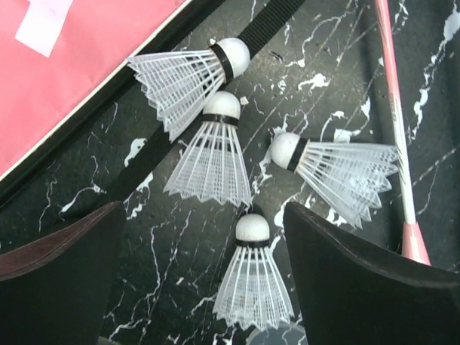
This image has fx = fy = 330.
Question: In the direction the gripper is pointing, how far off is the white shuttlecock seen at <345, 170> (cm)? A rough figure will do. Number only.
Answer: 6

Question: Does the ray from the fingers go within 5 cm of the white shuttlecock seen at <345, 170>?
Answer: No

